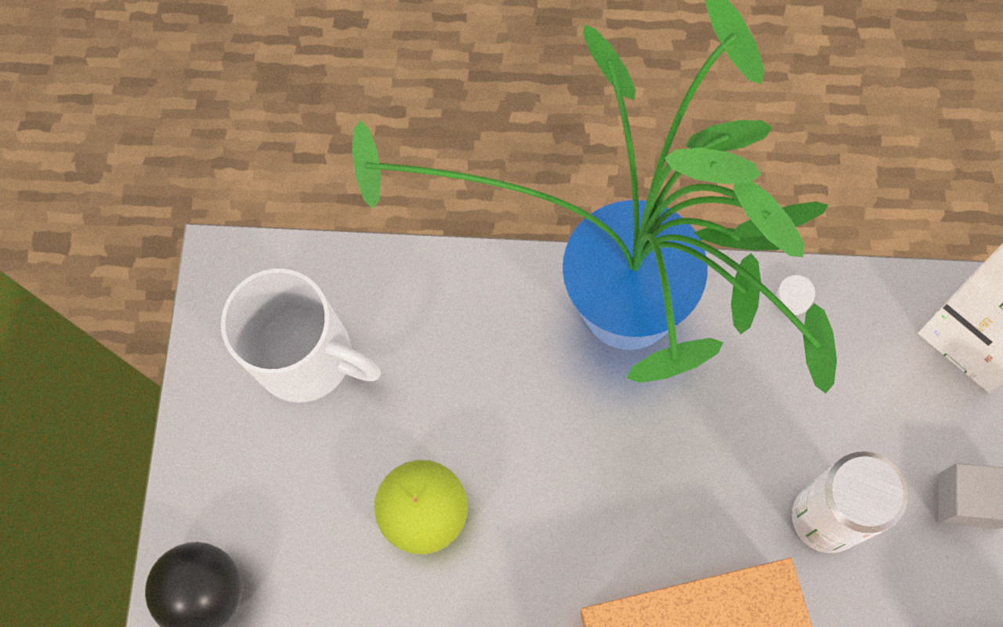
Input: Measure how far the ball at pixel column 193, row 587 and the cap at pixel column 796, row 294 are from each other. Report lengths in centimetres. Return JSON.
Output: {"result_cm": 49.8}
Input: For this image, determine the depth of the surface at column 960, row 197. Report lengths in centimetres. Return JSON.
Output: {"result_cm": 195.4}
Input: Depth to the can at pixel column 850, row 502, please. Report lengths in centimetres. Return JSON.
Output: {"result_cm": 80.0}
